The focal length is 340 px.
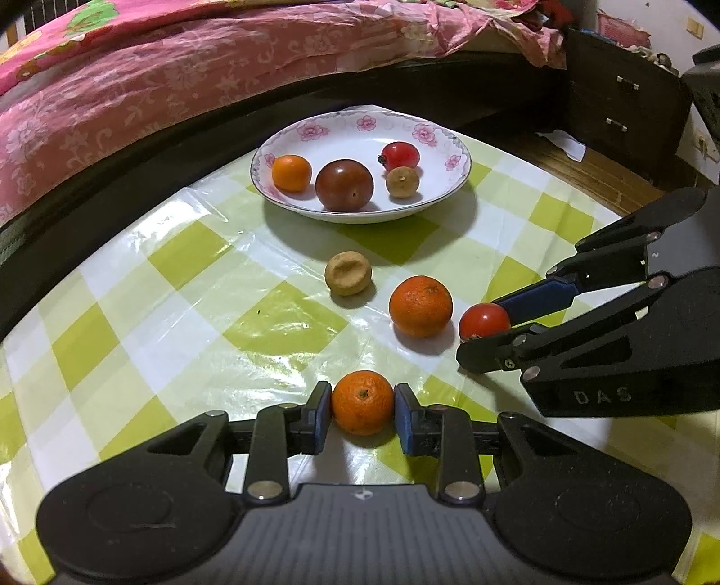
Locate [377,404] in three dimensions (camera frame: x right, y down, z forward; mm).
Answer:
(6, 39, 138)

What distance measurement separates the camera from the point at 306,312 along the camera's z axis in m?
0.201

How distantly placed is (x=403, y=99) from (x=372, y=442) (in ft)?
1.602

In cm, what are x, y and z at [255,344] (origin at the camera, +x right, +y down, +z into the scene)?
(-6.2, 1.9, 18.7)

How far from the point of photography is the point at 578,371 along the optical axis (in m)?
0.084

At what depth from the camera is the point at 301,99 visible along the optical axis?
320 millimetres

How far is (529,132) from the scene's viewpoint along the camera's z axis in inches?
40.89

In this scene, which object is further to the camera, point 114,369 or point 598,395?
point 114,369

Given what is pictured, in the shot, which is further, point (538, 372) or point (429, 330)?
point (429, 330)

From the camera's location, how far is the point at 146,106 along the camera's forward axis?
211 millimetres

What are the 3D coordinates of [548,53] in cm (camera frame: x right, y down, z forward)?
(57.7, -80.5, 68.4)

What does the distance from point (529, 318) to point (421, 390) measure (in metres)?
0.073

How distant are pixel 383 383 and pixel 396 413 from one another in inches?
0.58

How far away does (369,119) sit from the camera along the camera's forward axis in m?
0.305

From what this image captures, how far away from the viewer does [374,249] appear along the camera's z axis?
9.14 inches

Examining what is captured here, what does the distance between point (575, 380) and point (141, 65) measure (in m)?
0.371

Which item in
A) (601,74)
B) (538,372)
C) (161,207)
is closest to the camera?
(538,372)

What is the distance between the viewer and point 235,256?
0.754 feet

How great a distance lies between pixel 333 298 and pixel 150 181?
21.4 centimetres

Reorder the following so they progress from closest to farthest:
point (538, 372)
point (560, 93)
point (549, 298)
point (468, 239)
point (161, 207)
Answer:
point (538, 372) < point (549, 298) < point (468, 239) < point (161, 207) < point (560, 93)

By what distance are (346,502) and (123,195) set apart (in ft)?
1.021

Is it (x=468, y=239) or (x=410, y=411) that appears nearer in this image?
(x=410, y=411)

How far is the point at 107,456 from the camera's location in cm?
13.6
